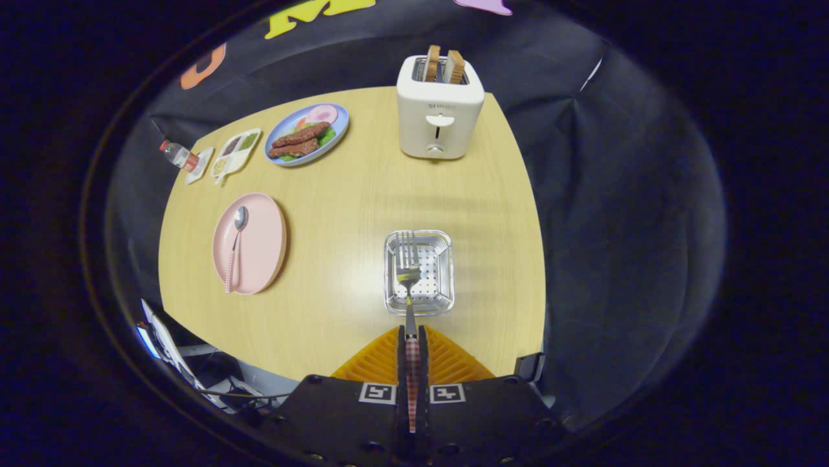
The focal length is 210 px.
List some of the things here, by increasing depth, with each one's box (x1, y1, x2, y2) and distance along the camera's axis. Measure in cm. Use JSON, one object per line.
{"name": "white toaster", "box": [396, 55, 484, 160], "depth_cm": 24.5}
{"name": "pink plate", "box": [212, 193, 287, 294], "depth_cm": 30.4}
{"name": "blue oval plate", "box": [263, 102, 349, 167], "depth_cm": 36.2}

